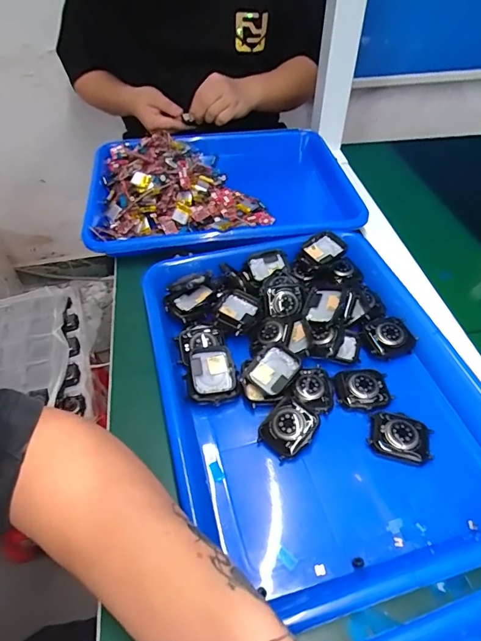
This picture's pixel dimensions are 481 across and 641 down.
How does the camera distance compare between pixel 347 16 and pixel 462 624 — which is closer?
pixel 462 624

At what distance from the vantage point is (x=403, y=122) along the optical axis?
48.07 inches

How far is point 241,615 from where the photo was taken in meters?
0.190

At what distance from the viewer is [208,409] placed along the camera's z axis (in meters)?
0.345

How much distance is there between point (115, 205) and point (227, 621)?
0.448 m

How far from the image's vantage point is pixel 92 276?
1.510 m

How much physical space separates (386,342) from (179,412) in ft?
0.633

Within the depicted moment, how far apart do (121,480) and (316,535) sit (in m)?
0.138

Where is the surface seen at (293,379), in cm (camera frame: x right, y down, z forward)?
(4.5, 4.9, 34.5)

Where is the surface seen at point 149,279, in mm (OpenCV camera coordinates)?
(-94, -42, 425)

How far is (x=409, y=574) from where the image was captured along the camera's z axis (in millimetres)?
248

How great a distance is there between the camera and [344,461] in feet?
1.046

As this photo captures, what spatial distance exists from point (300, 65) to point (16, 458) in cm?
81.0

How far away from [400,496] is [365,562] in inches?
2.16

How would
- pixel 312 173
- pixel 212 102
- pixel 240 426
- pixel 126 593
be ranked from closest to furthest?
1. pixel 126 593
2. pixel 240 426
3. pixel 312 173
4. pixel 212 102

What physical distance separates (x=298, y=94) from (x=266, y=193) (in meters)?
0.299

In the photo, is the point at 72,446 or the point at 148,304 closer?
the point at 72,446

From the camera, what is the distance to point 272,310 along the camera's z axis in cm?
40.1

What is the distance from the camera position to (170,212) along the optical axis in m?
0.488

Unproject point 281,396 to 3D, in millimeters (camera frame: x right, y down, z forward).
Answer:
(34, 63, 341)

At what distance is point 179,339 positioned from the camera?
376 mm

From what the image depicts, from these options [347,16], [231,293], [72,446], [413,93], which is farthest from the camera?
[413,93]

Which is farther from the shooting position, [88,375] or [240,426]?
[88,375]
